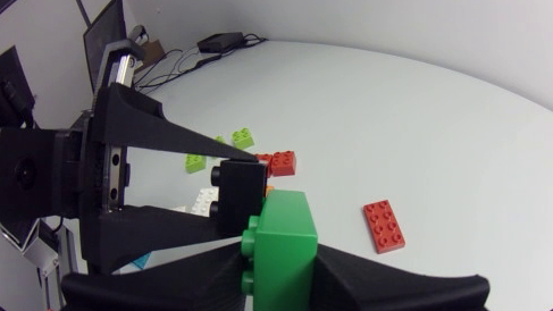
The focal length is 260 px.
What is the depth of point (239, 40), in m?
0.950
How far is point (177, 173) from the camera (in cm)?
44.8
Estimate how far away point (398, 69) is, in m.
0.530
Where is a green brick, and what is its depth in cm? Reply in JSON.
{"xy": [281, 253], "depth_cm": 7.7}
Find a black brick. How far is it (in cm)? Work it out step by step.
Pixel: (239, 196)
Edge pixels: (236, 235), (240, 160)
Size in pixels = sqrt((240 - 236)^2 + (235 - 160)^2) = 75 px
True size: about 3.2 cm
Depth = focal length * true size / size in pixels = 260 * 3.2 / 75 = 11.1 cm
